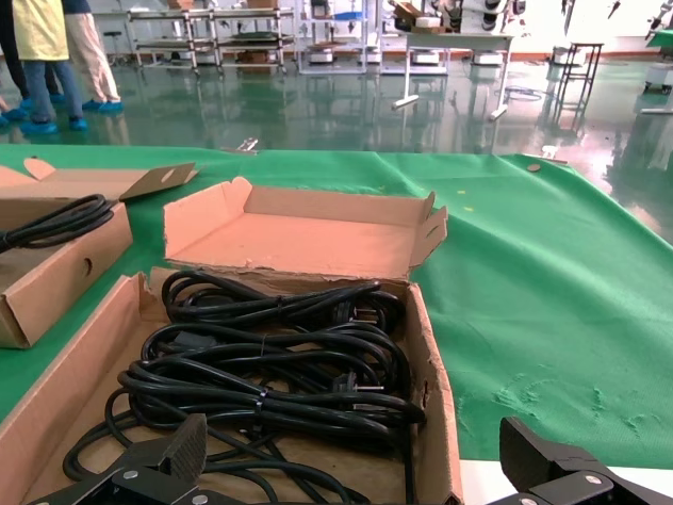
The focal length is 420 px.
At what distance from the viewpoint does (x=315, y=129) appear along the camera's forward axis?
127.24 inches

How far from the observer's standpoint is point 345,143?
293.9 cm

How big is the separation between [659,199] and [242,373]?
2.514 m

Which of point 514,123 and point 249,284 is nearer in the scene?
point 249,284

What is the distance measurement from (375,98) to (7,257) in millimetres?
3791

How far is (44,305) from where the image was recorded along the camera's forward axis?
353 mm

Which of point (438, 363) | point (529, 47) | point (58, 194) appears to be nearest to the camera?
point (438, 363)

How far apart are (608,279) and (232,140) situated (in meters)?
2.989

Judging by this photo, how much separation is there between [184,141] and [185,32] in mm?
2756

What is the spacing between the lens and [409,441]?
261mm

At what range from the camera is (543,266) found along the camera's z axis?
431 millimetres

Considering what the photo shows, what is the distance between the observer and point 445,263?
441mm

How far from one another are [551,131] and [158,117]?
320.0cm

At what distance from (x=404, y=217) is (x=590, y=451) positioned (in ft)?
1.007

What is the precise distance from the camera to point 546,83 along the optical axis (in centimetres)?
416.9

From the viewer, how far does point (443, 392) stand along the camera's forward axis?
0.736 feet

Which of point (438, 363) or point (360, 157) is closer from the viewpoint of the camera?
point (438, 363)

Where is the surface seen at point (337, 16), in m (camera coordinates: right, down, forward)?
(0.005, -2.619, 4.619)

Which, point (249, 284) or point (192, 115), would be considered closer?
point (249, 284)

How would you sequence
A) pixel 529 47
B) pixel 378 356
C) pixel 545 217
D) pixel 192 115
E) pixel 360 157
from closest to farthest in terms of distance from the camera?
pixel 378 356, pixel 545 217, pixel 360 157, pixel 192 115, pixel 529 47

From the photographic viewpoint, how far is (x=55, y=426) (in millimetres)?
261

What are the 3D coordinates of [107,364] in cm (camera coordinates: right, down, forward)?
(-17.5, 8.6, 31.5)

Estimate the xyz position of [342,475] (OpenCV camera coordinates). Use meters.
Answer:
(0.003, 0.134, 0.248)
